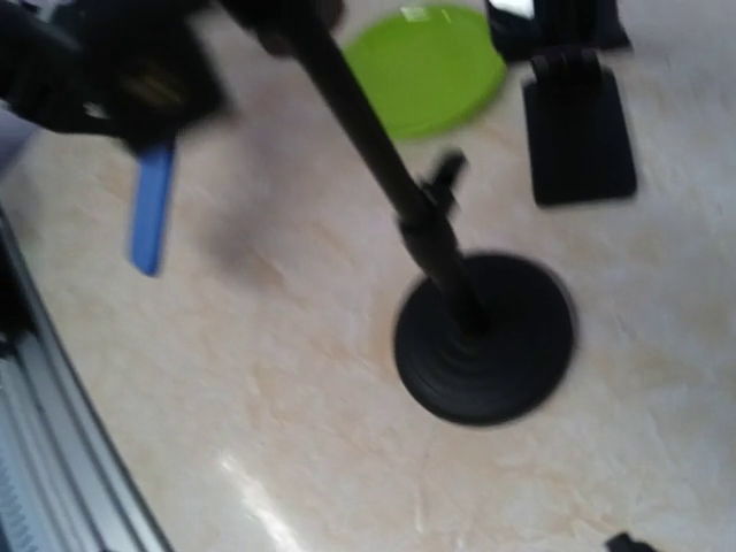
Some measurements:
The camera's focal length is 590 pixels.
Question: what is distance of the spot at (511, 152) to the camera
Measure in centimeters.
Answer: 41.6 centimeters.

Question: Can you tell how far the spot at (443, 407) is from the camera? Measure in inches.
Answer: 13.5 inches.

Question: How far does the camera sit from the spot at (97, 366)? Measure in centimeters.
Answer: 47.3 centimeters.

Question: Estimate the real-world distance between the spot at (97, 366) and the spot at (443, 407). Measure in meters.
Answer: 0.304 meters.

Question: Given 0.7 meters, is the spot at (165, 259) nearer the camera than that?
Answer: Yes.

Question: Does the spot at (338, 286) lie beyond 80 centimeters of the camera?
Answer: No.

